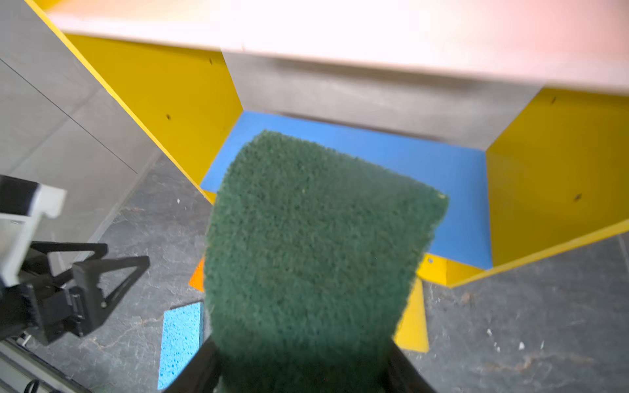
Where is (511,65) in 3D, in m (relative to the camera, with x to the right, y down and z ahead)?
(0.107, -0.063, 0.112)

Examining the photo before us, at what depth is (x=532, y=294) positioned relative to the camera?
16.25 inches

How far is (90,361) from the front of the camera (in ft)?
1.43

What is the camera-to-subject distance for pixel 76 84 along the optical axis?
505 millimetres

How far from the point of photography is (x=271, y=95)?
17.60 inches

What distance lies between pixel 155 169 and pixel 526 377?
92.3 centimetres

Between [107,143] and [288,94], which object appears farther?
[107,143]

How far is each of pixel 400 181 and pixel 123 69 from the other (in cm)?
33.3

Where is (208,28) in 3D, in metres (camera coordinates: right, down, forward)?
(-0.068, -0.113, 0.159)

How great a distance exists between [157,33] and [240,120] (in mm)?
323

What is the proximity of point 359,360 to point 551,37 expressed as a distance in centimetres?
17.5

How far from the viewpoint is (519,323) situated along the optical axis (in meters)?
0.40

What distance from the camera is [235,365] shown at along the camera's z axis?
2.81 inches

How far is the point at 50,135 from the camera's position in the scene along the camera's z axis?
48.1 centimetres

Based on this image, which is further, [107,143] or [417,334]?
[107,143]

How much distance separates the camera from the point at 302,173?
0.07 metres

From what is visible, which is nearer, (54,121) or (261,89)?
(261,89)

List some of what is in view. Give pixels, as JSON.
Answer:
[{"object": "wavy dark-green sponge", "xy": [316, 238]}]
